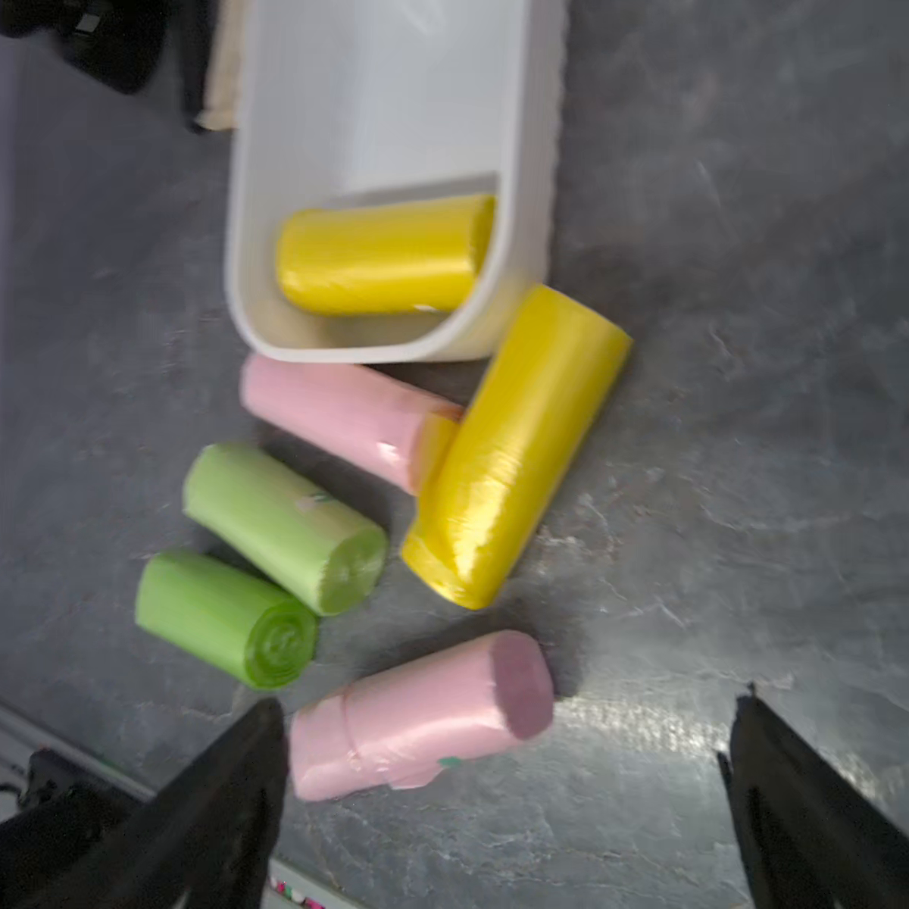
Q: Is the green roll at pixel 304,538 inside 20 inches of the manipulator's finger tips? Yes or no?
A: Yes.
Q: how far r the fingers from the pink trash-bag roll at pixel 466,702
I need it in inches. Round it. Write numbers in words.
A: Five inches.
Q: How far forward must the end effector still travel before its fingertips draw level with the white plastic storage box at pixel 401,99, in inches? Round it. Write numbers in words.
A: Eleven inches.
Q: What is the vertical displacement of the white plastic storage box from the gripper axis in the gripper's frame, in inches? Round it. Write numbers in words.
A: Five inches up.
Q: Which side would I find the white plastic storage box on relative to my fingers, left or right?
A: Left.
